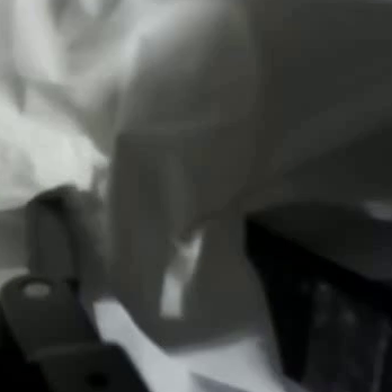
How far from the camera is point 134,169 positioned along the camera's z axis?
14.6 centimetres

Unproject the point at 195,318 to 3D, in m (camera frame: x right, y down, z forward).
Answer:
(-0.001, 0.023, 0.163)

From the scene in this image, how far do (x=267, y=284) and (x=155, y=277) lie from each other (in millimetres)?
20

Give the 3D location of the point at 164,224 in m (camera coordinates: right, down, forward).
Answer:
(-0.006, 0.005, 0.153)

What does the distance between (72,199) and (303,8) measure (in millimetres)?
57

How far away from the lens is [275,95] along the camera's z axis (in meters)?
0.134

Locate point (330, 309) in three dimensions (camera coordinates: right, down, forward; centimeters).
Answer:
(2.2, 1.9, 15.2)

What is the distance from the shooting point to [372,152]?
0.141m

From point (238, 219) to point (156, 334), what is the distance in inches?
1.13

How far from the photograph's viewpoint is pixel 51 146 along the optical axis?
0.147m

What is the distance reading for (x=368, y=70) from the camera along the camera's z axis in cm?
12.8

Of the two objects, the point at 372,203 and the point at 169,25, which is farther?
the point at 372,203

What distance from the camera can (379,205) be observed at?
14.8 centimetres

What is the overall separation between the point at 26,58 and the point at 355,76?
5.1 cm

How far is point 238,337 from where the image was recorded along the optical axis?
167 mm

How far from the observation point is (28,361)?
0.329ft

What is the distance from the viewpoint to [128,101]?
0.136m

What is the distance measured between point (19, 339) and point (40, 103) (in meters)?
0.047
